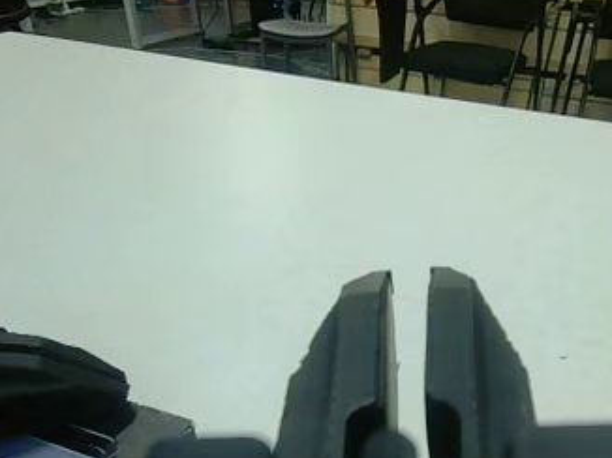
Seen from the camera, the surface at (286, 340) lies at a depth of 0.244 m.
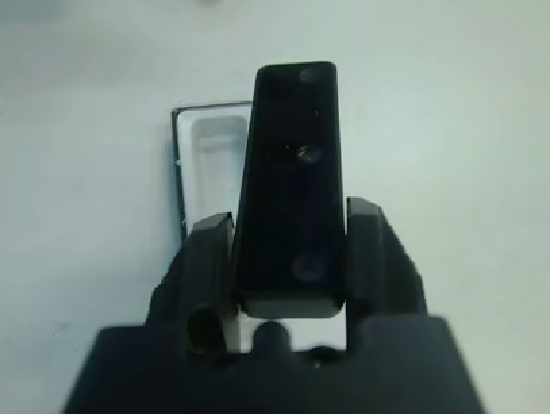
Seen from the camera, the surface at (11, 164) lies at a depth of 0.216 m.
